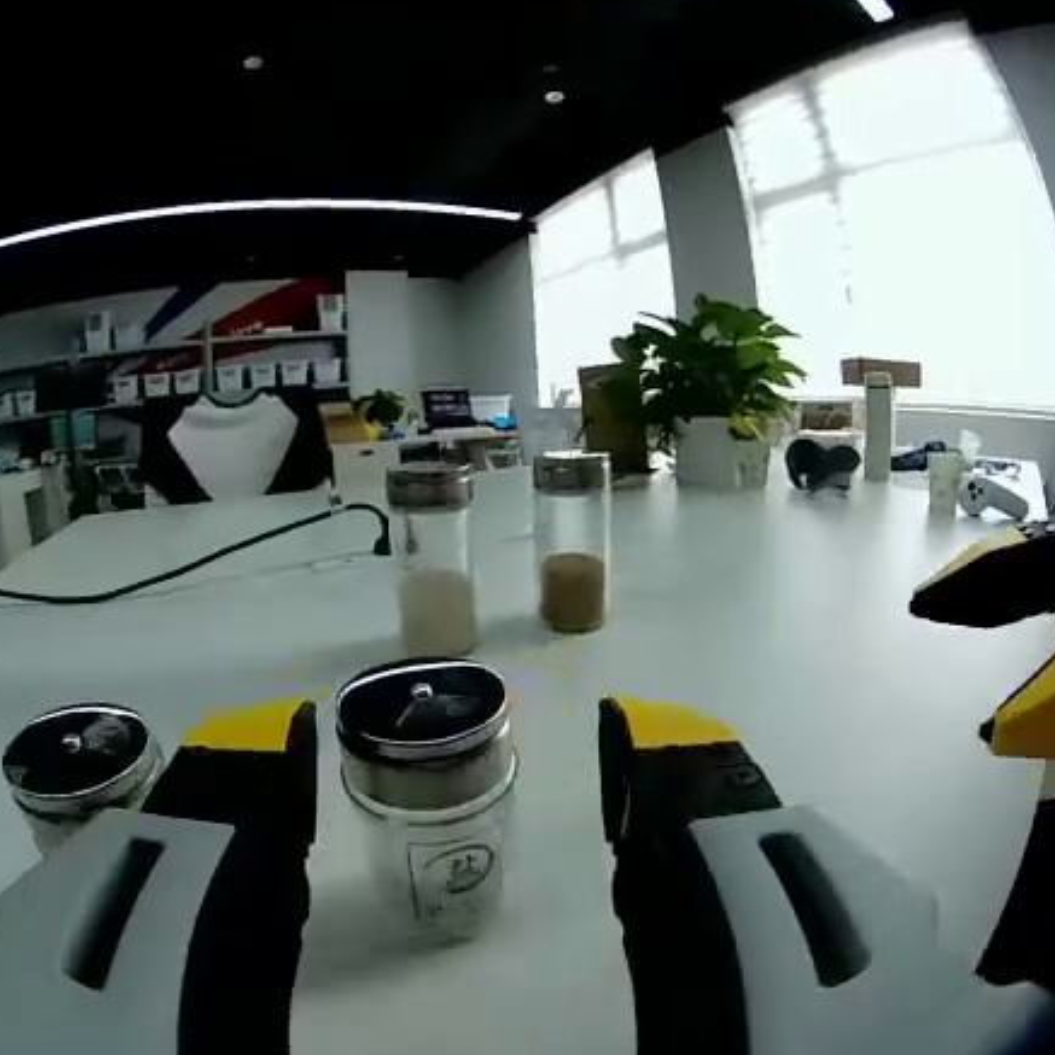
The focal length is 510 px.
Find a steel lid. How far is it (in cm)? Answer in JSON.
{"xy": [423, 708], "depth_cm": 10.8}
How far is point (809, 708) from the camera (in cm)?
20.0
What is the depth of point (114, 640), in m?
0.317
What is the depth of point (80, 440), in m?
2.962
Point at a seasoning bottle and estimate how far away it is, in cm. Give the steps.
Position in the image: (573, 496)
Endpoints: (537, 541), (607, 541)
Apparent span = 607 − 537 = 70 px
Real span ≈ 4.8 cm
Depth = focal length × real span ÷ apparent span = 510 × 4.8 ÷ 70 = 35.0 cm
